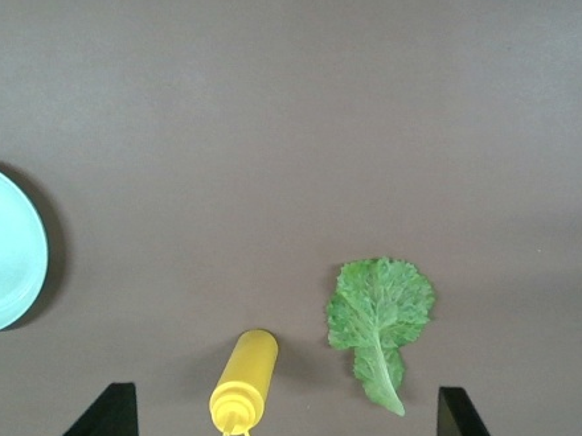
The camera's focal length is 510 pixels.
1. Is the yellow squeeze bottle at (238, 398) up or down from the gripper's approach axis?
down
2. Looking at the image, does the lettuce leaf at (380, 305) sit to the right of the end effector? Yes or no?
yes
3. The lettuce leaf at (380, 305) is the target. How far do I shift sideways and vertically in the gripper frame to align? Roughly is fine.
3 in to the right; 3 in down
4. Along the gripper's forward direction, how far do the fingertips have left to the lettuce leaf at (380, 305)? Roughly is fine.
15 in
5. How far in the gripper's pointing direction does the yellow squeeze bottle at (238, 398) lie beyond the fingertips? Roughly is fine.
10 in
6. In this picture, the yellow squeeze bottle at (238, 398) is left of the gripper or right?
left
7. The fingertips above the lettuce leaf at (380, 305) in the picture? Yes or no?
no
